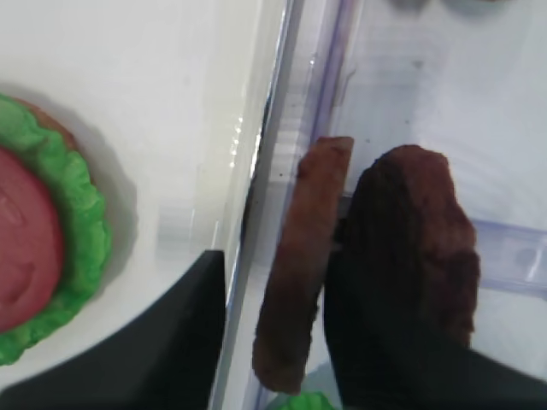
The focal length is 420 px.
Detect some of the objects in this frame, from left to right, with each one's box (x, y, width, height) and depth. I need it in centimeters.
red toy tomato slice: [0, 148, 63, 185], 15.9 cm
green toy lettuce: [0, 95, 112, 271], 16.8 cm
brown toy bread bun: [14, 98, 63, 52], 16.6 cm
clear plastic container: [280, 0, 267, 378], 19.2 cm
dark brown toy meat: [344, 145, 135, 201], 12.3 cm

